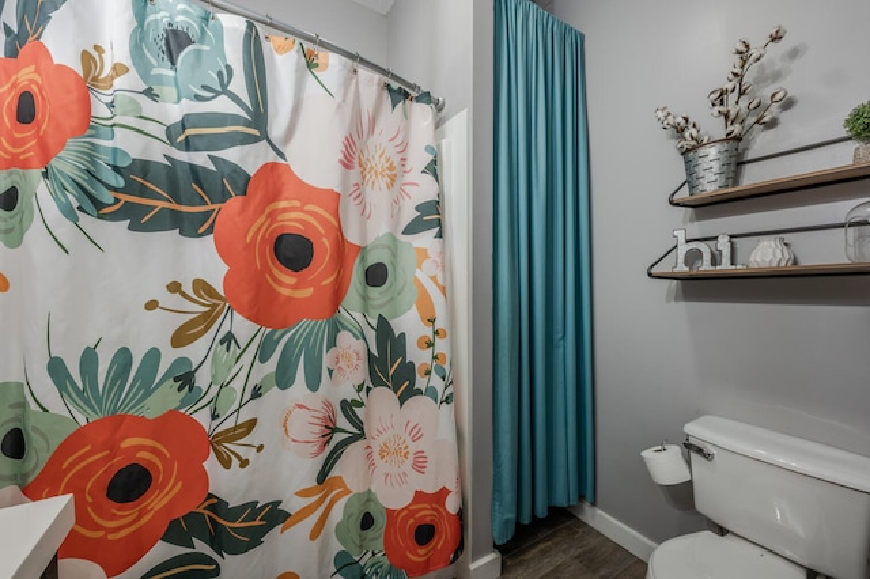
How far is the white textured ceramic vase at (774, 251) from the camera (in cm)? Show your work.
Edges: (748, 261), (795, 258)
Real span ≈ 14.3 cm
Apparent span = sqrt((795 - 748)^2 + (261 - 258)^2) = 47 px
Focal length ≈ 340 px
Depth = focal length * real span / apparent span = 340 * 14.3 / 47 = 103.4 cm
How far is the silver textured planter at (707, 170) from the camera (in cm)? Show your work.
Edges: (684, 167), (739, 155)
Real span ≈ 18.3 cm
Apparent span = sqrt((739 - 684)^2 + (167 - 155)^2) = 56 px
Depth = focal length * real span / apparent span = 340 * 18.3 / 56 = 111.1 cm
